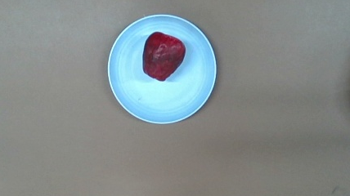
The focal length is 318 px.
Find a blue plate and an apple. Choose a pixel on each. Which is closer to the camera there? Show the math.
Blue plate: pixel (163, 97), depth ≈ 61.0 cm
Apple: pixel (162, 55), depth ≈ 53.2 cm
Depths: 53.2 < 61.0
Closer: apple
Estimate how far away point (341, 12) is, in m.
0.565
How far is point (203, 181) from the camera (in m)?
0.646
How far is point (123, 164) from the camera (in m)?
0.649
